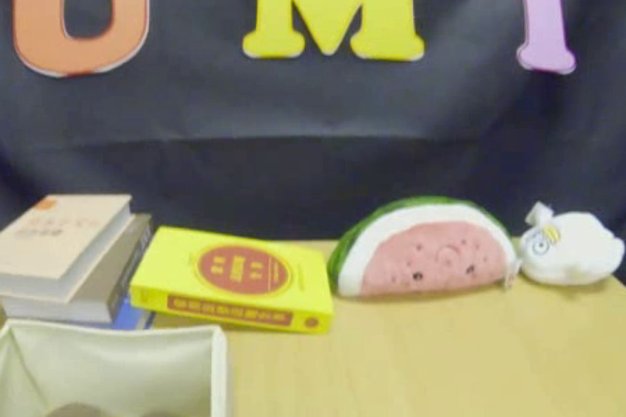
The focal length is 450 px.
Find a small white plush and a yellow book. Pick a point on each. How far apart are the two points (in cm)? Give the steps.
Small white plush: pixel (571, 252), depth ≈ 60.0 cm
Yellow book: pixel (212, 275), depth ≈ 60.2 cm
Offset across the image ≈ 58.4 cm
Depth offset = 60.2 − 60.0 = 0.2 cm
Straight-line distance = √(offset across the image² + depth offset²) = √(58.4² + 0.2²) = 58.4 cm
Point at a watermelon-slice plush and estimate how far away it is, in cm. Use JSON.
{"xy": [429, 245], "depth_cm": 61.4}
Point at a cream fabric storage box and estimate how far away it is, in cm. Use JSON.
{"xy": [138, 373], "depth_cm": 34.5}
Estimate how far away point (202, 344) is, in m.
0.33
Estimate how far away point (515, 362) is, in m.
0.49
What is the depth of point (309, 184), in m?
0.91
